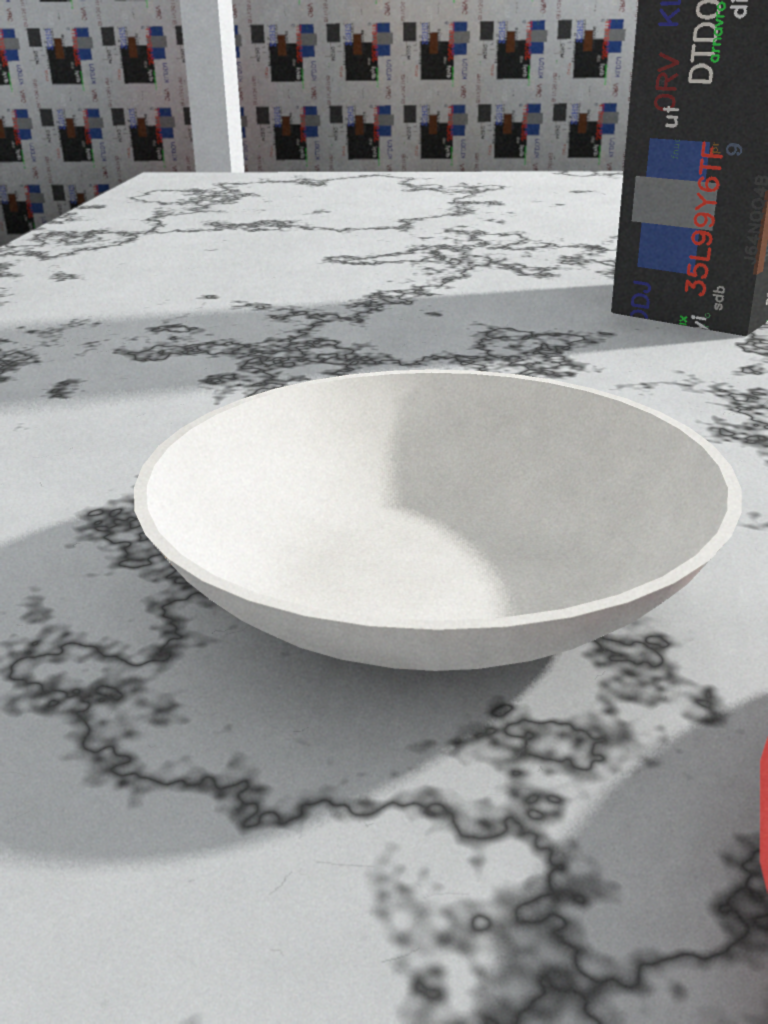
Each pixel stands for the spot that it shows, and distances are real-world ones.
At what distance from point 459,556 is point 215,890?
0.392 feet

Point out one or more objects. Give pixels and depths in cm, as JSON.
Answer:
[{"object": "bowl", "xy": [437, 514], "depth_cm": 29.2}]

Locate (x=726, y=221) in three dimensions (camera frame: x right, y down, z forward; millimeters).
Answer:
(147, -125, 437)

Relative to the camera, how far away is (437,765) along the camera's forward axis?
0.665ft

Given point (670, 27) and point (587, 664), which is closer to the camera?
point (587, 664)

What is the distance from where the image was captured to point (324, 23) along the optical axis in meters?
2.627

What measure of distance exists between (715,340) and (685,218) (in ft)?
0.182

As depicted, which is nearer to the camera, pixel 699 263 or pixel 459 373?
pixel 459 373

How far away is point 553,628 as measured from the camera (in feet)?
0.626

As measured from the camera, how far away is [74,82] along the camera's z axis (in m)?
2.728

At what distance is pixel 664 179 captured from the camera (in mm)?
447

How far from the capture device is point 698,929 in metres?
0.166

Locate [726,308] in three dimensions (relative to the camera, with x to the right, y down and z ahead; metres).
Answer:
(0.152, -0.090, 0.451)

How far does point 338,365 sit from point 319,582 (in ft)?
0.600

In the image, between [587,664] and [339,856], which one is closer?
[339,856]

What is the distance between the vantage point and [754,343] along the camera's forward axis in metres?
0.442

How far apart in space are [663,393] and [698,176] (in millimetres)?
114

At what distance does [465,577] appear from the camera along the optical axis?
0.260m
